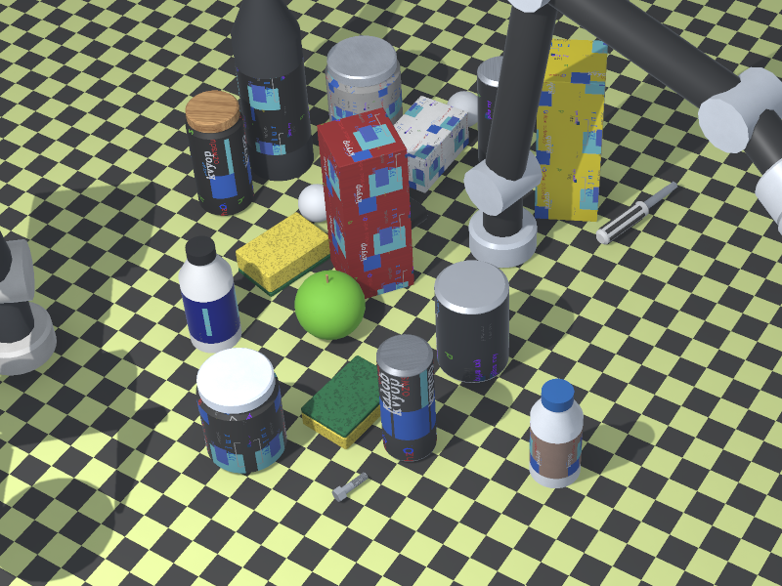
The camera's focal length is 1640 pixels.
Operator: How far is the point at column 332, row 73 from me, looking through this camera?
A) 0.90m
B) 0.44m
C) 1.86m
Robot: C
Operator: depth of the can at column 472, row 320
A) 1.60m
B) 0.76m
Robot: A
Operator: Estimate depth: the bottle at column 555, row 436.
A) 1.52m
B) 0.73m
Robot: A
